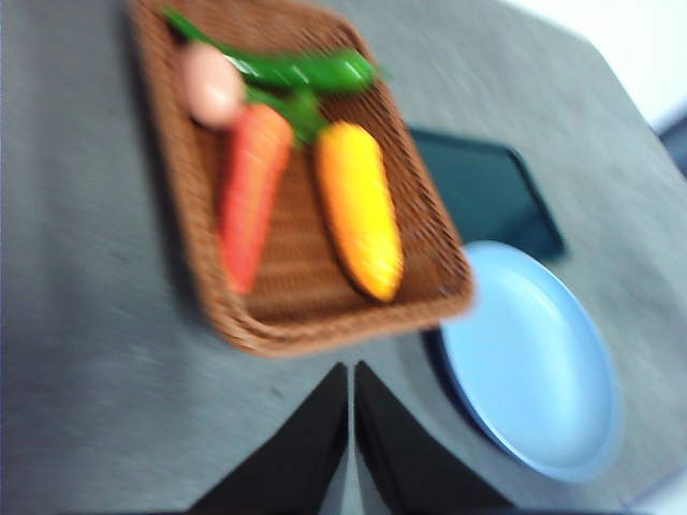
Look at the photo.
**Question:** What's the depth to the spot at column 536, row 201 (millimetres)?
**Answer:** ~582 mm

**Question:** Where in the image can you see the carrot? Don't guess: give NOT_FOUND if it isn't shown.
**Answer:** column 252, row 193

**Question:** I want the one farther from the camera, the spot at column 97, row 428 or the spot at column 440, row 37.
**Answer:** the spot at column 440, row 37

